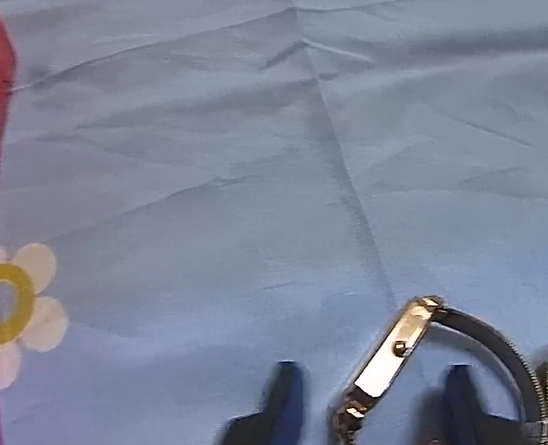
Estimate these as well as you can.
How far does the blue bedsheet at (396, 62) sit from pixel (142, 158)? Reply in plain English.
Roughly 9.8 cm.
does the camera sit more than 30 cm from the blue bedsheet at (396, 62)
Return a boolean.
false
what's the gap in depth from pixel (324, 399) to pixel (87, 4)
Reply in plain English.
Just about 6.7 cm.
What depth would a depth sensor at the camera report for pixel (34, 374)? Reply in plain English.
The camera is 12.4 cm from pixel (34, 374).
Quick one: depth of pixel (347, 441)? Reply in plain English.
Its depth is about 11.5 cm.
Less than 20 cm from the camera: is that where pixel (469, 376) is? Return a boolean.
true
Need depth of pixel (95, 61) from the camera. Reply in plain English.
Close to 17.5 cm.
